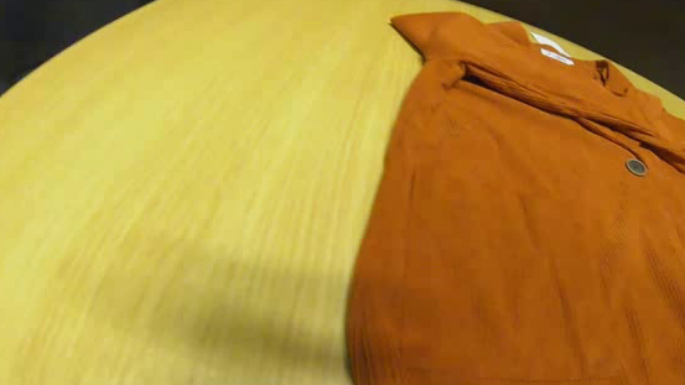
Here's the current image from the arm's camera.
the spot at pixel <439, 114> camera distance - 0.272m
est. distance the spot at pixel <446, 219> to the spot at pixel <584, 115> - 0.225m
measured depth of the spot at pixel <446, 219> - 0.201m
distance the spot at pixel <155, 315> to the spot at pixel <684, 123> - 0.635m
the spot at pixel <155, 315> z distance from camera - 0.143m
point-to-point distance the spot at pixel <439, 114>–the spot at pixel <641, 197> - 0.180m
